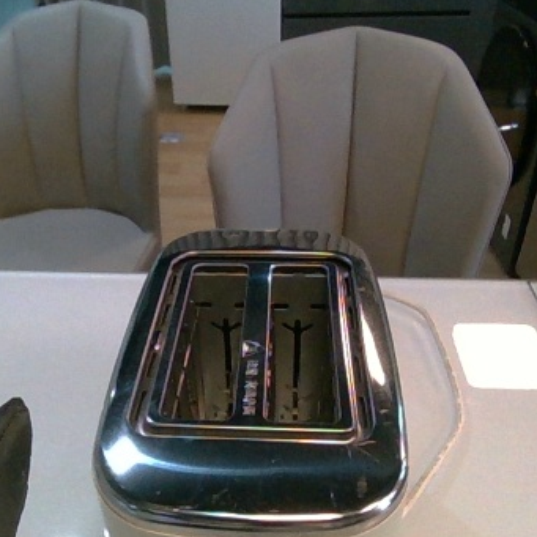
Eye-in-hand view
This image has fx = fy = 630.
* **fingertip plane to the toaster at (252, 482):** 4.8in
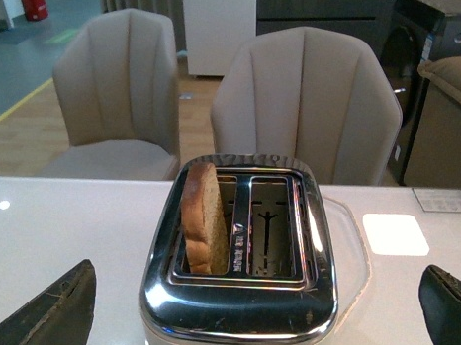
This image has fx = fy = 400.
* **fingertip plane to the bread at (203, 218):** 7.7in
